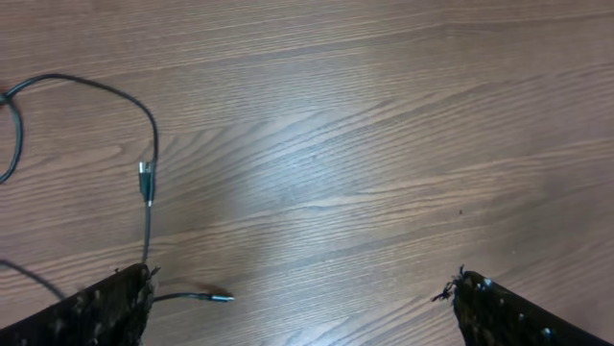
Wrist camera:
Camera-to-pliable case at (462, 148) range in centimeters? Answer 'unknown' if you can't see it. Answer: unknown
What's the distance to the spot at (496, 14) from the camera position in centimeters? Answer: 49.5 centimetres
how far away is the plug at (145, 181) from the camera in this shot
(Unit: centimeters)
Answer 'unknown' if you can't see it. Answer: 38.5 centimetres
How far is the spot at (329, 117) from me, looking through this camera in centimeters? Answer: 43.7 centimetres
